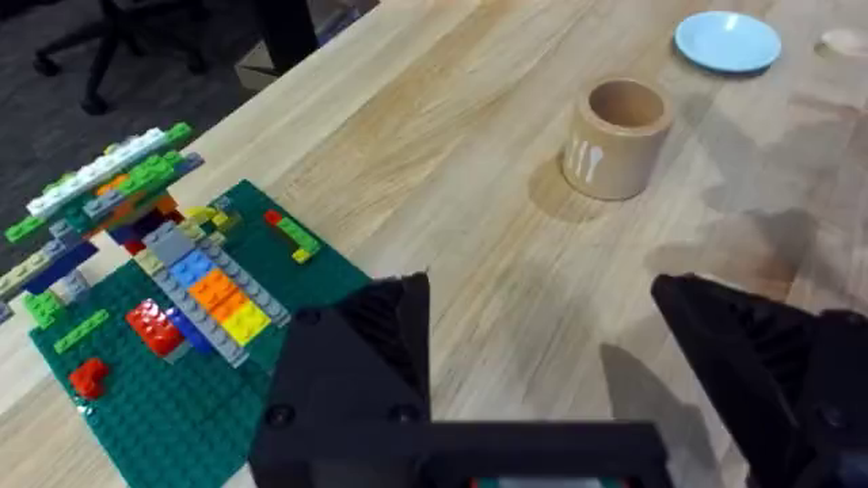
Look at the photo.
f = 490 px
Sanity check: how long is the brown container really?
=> 7.6 cm
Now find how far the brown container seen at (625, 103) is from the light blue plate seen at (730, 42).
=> 16.9 cm
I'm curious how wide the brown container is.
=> 5.2 cm
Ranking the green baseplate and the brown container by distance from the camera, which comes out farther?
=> the brown container
